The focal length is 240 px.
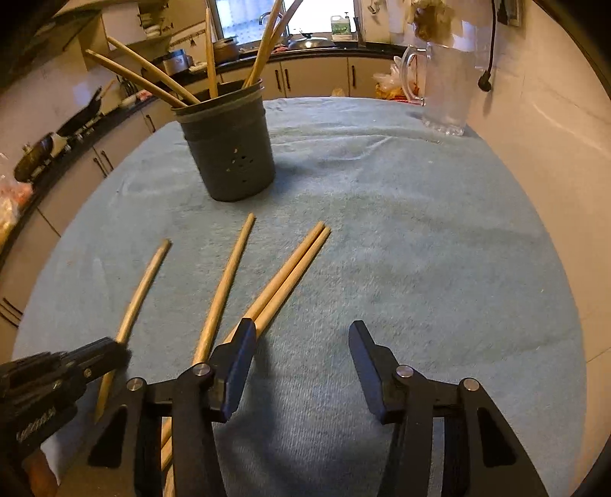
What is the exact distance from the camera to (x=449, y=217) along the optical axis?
6.77 inches

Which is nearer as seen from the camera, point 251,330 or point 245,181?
point 251,330

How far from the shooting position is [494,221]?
165mm

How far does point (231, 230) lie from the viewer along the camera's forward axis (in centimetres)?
18.8

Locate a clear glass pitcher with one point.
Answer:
(446, 84)

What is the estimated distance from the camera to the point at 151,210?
0.741ft

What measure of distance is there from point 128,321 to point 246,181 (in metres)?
0.156

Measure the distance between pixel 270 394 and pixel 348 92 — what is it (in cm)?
141.8

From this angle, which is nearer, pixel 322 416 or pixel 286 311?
pixel 322 416

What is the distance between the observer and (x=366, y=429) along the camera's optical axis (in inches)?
3.78

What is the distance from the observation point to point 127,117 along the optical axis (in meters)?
0.781

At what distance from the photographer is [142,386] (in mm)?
62

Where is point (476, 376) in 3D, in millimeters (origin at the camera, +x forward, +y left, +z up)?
(99, -106, -68)

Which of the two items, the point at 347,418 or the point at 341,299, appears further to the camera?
the point at 341,299

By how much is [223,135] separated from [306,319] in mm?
148

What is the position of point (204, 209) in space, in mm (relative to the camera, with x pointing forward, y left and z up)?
(209, 93, 52)

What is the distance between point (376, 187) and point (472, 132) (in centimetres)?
30.4

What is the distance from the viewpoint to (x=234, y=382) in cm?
7.5
